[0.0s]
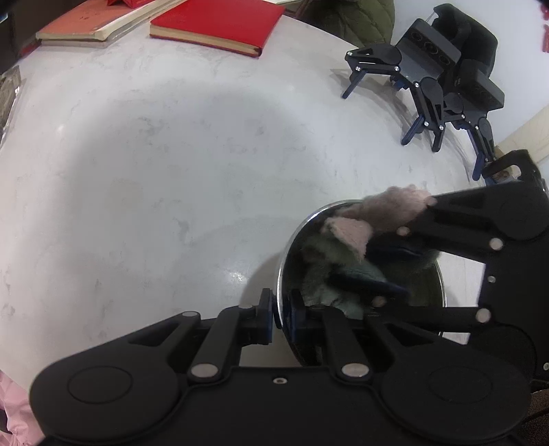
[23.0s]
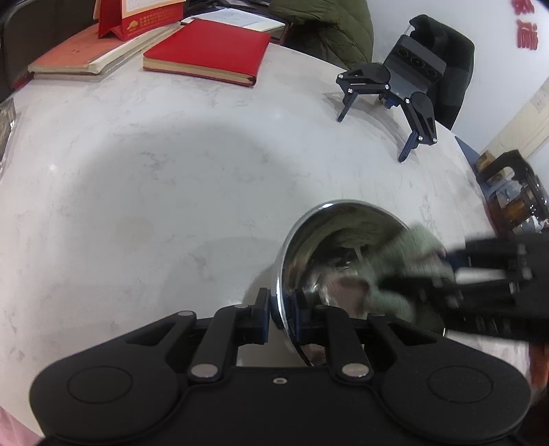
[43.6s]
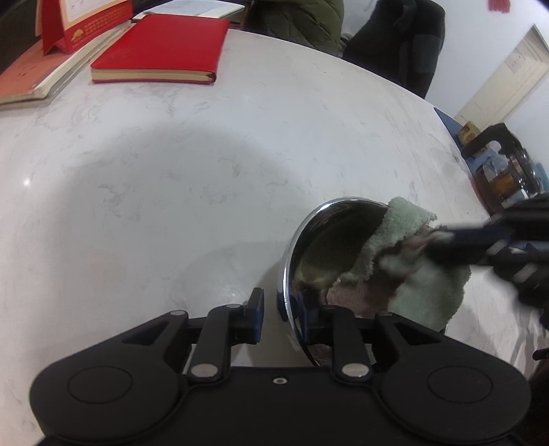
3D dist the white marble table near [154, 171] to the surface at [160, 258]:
8 cm.
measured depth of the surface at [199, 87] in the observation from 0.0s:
24 cm.
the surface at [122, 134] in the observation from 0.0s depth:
19 cm.
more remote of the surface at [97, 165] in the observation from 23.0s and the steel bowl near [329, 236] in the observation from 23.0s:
The surface at [97, 165] in the observation from 23.0s.
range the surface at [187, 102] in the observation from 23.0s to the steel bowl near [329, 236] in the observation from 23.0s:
24 cm.
